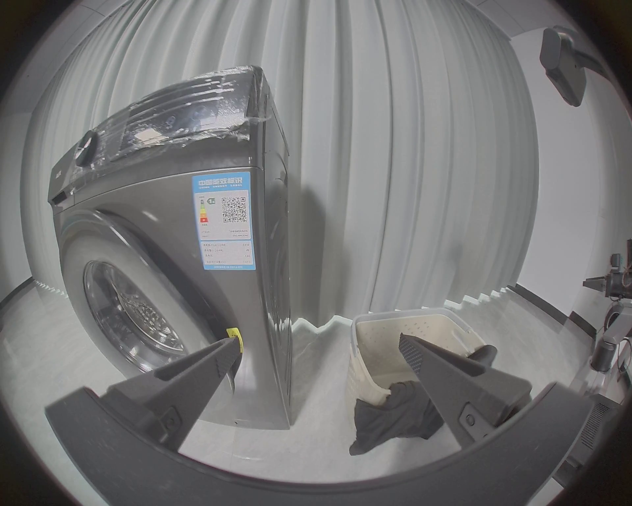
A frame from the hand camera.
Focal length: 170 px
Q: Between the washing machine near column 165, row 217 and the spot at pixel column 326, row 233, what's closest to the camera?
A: washing machine near column 165, row 217
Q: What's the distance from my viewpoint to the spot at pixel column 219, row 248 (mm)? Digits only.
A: 182
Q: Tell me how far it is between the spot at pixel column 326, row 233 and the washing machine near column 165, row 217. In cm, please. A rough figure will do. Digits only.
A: 60
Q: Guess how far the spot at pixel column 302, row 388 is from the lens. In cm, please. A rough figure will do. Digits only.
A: 56
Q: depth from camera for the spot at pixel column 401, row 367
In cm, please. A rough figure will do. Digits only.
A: 58
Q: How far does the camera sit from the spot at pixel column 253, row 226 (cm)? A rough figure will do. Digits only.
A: 18
